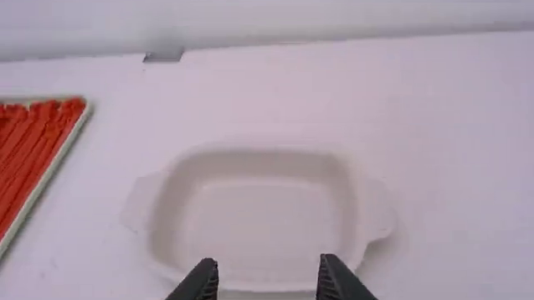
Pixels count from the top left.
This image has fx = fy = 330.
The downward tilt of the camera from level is 48 deg.
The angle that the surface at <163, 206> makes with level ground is 75 deg.
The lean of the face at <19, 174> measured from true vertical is 89 deg.
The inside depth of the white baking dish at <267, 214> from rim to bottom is 40 mm.
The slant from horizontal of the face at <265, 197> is 1 deg.
